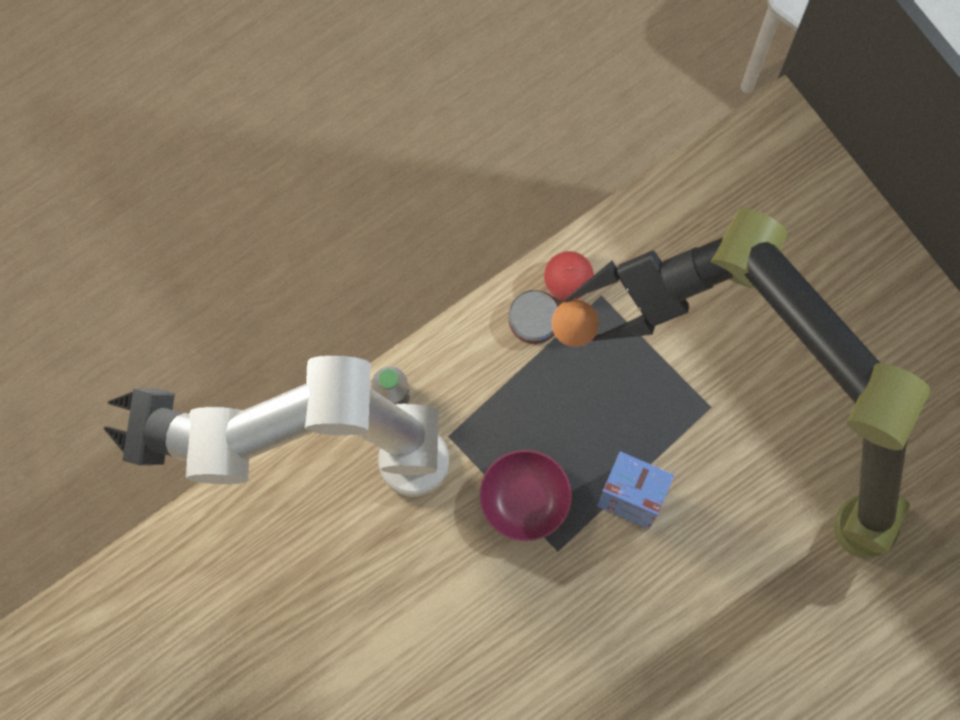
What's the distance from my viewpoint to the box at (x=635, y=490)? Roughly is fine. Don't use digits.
Three hundred one centimetres
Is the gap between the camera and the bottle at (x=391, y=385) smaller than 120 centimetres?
Nope
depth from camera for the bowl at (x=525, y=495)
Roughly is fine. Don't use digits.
Three hundred sixteen centimetres
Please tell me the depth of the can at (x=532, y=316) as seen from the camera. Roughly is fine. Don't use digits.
Three hundred twenty centimetres
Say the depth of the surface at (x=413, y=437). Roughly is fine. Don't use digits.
Two hundred ninety-one centimetres
